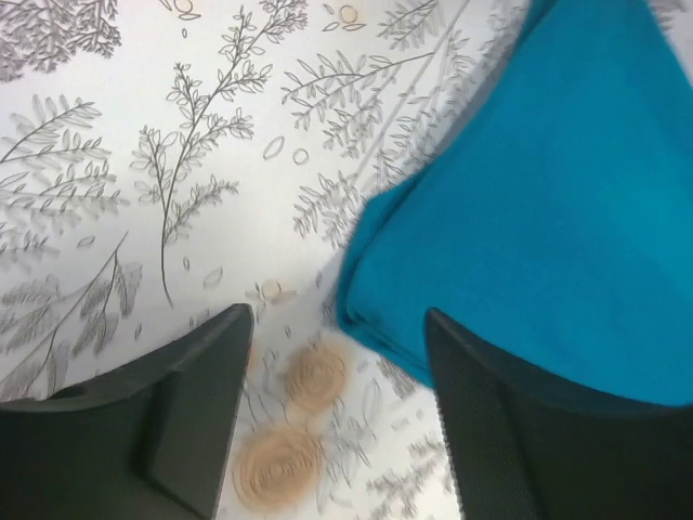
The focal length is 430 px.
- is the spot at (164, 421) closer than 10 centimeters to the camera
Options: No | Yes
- Yes
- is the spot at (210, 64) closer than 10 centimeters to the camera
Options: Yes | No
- No
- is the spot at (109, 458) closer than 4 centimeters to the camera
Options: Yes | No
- No
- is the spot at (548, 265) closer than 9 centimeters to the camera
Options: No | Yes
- No
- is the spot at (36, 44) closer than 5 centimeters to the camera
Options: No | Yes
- No
